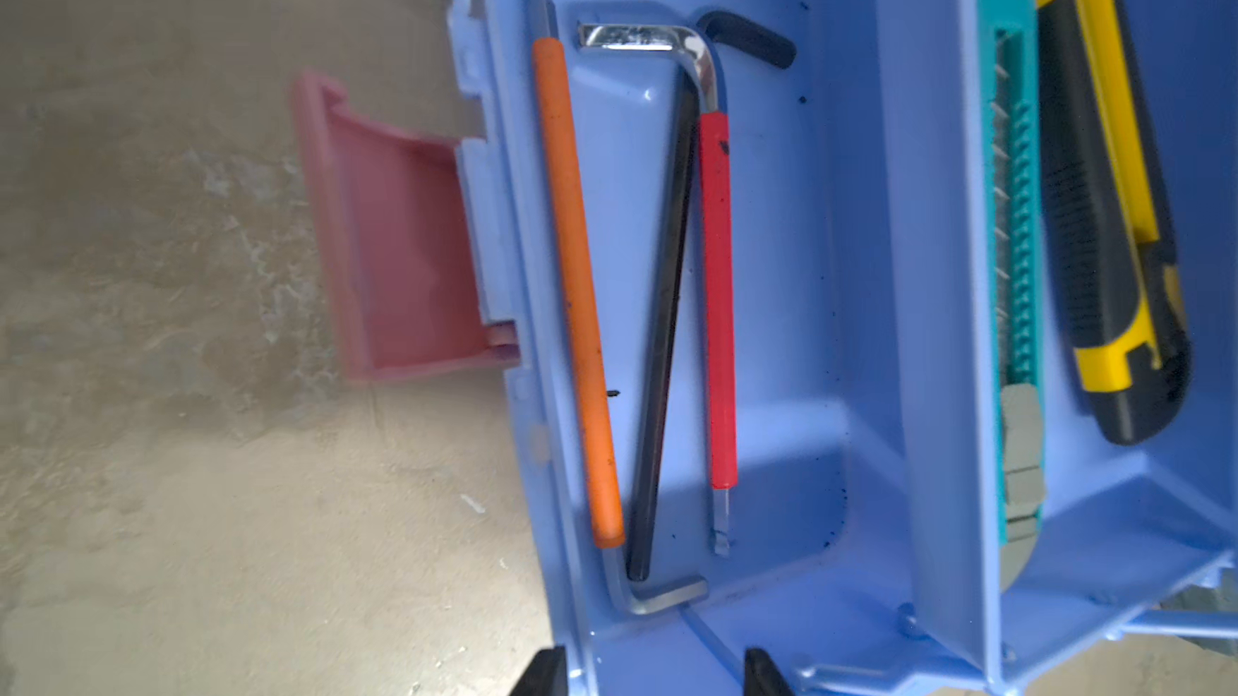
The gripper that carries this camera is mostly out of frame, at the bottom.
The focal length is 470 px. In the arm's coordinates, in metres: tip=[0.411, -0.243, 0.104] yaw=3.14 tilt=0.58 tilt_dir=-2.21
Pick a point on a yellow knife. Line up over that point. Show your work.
Yellow knife: at (1114, 253)
Going straight down, the gripper lands at: (561, 552)
Error right in the picture ≈ 0.142 m
Error up in the picture ≈ 0.091 m
Picture right, in the arm's axes = (cos(yaw), sin(yaw)) = (cos(3.14), sin(3.14)) = (-1.000, 0.002)
Picture up, in the arm's axes = (-sin(yaw), cos(yaw)) = (-0.002, -1.000)
Move = error right × picture right + error up × picture up = 0.142 × (-1.000, 0.002) + 0.091 × (-0.002, -1.000) = (-0.142, -0.091) m
New position = tip + move = (0.411, -0.243) + (-0.142, -0.091) = (0.269, -0.334) m
Length of the move = √((-0.142)² + (-0.091)²) = 0.169 m
Already lined up (within 0.02 m)? 0.169 ≥ 0.02, so no
